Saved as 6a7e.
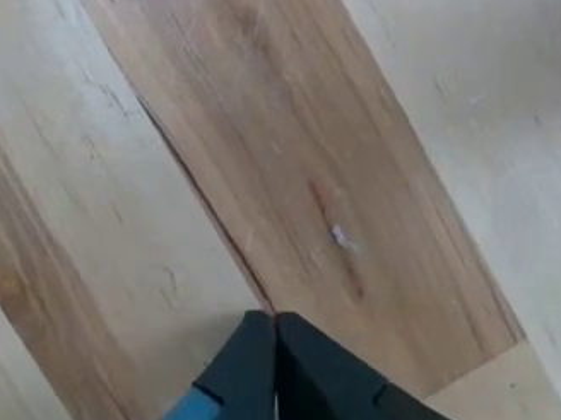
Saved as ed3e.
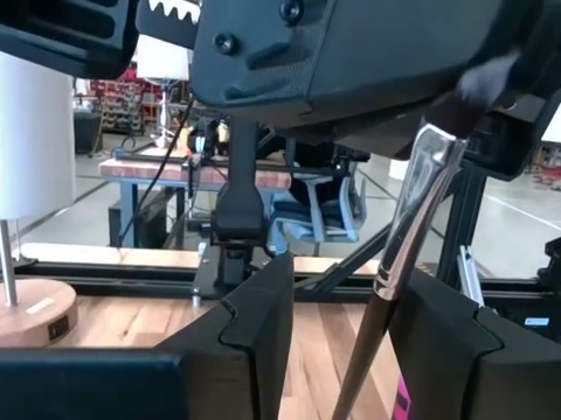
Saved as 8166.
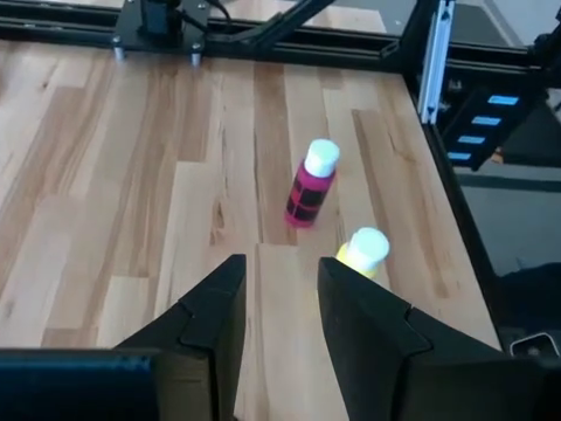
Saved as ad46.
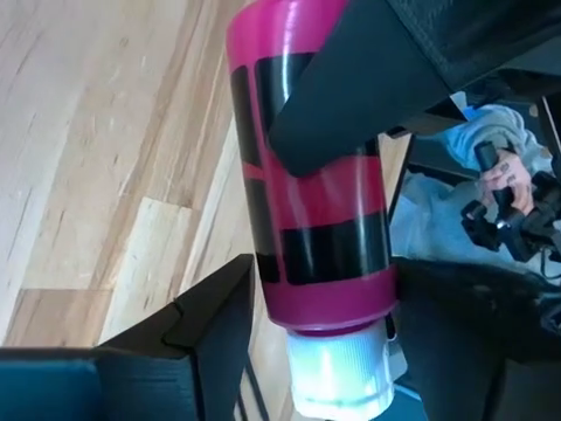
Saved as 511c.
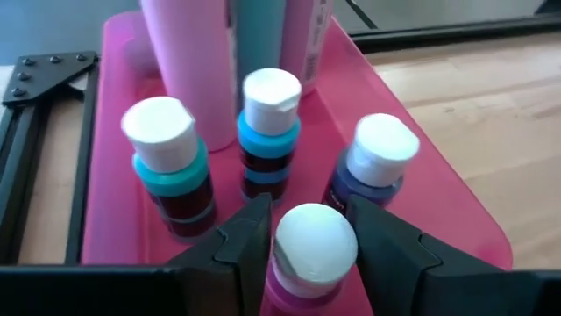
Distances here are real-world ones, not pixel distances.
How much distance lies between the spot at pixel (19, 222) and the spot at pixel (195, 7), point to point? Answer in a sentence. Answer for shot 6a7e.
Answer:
A straight line from the spot at pixel (19, 222) to the spot at pixel (195, 7) would be 4.3 cm long.
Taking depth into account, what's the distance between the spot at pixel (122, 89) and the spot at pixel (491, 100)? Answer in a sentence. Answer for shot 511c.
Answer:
The distance separating the spot at pixel (122, 89) and the spot at pixel (491, 100) is roughly 36.8 cm.
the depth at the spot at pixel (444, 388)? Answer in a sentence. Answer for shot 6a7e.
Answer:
The estimated depth of the spot at pixel (444, 388) from the camera is 9.1 cm.
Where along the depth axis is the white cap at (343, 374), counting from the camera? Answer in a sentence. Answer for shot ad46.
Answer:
The photo places the white cap at (343, 374) at a depth of 9.2 cm.
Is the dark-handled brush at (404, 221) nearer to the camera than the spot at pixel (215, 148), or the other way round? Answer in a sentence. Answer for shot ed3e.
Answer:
Of the spot at pixel (215, 148) and the dark-handled brush at (404, 221), the camera is closer to the dark-handled brush at (404, 221).
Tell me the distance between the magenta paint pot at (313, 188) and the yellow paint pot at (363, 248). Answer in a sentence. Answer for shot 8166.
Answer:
The distance of the magenta paint pot at (313, 188) from the yellow paint pot at (363, 248) is about 8.7 cm.
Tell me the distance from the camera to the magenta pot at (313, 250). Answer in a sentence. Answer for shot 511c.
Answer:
The camera sees the magenta pot at (313, 250) at a depth of 8.8 cm.
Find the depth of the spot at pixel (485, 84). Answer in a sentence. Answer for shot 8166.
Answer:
The z-distance from the camera to the spot at pixel (485, 84) is 60.5 cm.
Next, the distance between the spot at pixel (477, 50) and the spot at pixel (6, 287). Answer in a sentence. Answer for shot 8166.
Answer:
A straight line from the spot at pixel (477, 50) to the spot at pixel (6, 287) would be 69.5 cm long.
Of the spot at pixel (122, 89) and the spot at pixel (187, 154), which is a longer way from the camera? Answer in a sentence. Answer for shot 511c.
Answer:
Depth comparison of the spot at pixel (122, 89) and the spot at pixel (187, 154): the farther is the spot at pixel (122, 89).
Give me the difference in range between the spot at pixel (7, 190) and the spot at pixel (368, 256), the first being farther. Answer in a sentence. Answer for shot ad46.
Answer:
From the camera, the spot at pixel (7, 190) is more distant than the spot at pixel (368, 256) by 5.9 cm.
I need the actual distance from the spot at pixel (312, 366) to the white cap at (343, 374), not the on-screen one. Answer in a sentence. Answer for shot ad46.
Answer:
The vector from the spot at pixel (312, 366) to the white cap at (343, 374) has a length of 0.8 cm.
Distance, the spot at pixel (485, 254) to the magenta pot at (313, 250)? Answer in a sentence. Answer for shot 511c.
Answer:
Taking depth into account, the spot at pixel (485, 254) and the magenta pot at (313, 250) are 10.5 cm apart.
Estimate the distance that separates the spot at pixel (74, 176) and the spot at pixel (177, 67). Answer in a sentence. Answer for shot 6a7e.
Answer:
A string stretched from the spot at pixel (74, 176) to the spot at pixel (177, 67) would measure 2.3 cm.
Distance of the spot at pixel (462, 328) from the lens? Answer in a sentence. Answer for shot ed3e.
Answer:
Relative to the camera, the spot at pixel (462, 328) sits at a depth of 6.3 cm.
